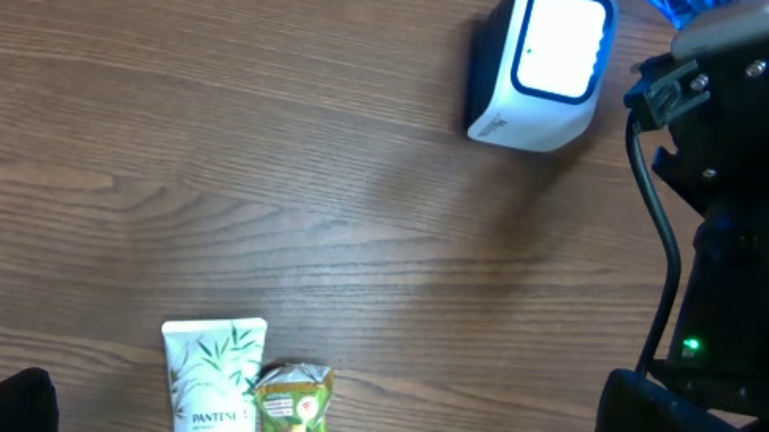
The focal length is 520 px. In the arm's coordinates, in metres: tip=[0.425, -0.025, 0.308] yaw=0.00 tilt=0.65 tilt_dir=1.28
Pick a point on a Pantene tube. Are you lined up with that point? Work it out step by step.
Pantene tube: pixel (214, 348)
Spot straight below the gripper: (232, 323)
Offset right in the image ≈ -0.012 m
Offset up in the image ≈ -0.018 m
Image right, in the arm's axes = (cos(yaw), sin(yaw)) = (cos(0.00), sin(0.00)) = (1.000, 0.000)
Image up, in the arm's axes = (-sin(yaw), cos(yaw)) = (0.000, 1.000)
Move = offset right × image right + offset up × image up = -0.012 × (1.000, 0.000) + (-0.018) × (0.000, 1.000) = (-0.012, -0.018) m
Target = tip + move = (0.425, -0.025) + (-0.012, -0.018) = (0.413, -0.043) m
Distance to move = √((-0.012)² + (-0.018)²) = 0.022 m
Lined up (within 0.02 m)? 0.022 ≥ 0.02, so no
